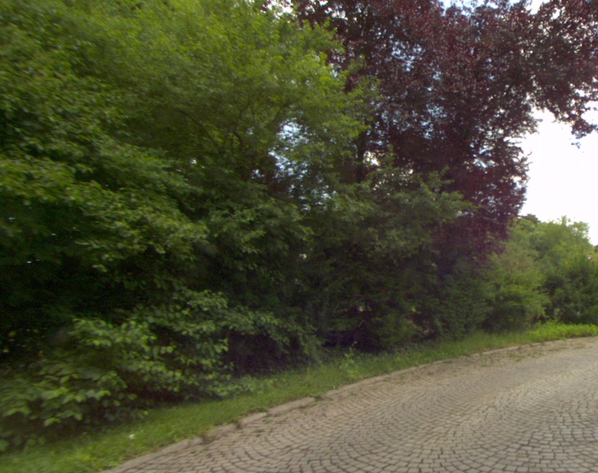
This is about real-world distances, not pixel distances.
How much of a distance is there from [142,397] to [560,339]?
37.3 ft

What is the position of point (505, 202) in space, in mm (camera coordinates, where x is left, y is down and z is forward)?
(-6728, -1198, 13353)

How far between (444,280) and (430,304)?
906 mm

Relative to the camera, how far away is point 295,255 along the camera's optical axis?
8114 mm

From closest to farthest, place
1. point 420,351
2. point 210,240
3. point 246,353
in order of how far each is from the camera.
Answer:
point 210,240
point 246,353
point 420,351

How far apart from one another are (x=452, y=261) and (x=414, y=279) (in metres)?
1.08

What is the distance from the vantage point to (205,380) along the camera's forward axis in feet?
21.2

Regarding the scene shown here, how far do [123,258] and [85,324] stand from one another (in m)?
1.37

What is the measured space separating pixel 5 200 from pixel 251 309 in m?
3.70

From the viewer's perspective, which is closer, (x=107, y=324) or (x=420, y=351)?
(x=107, y=324)

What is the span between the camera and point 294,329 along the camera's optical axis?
896cm

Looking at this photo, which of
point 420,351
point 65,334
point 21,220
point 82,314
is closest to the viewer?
point 21,220

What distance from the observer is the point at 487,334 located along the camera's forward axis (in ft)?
41.1

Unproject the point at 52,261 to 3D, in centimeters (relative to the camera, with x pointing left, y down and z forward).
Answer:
(254, 33, 585)

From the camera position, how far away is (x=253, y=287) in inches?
297

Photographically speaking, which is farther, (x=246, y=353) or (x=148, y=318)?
(x=246, y=353)

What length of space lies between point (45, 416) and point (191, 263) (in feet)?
8.66

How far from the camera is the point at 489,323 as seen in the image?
1195 centimetres

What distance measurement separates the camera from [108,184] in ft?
17.8

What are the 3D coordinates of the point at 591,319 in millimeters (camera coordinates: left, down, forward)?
(-9443, 2597, 12156)

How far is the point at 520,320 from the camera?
1208 centimetres

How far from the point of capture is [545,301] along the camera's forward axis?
13.2 m
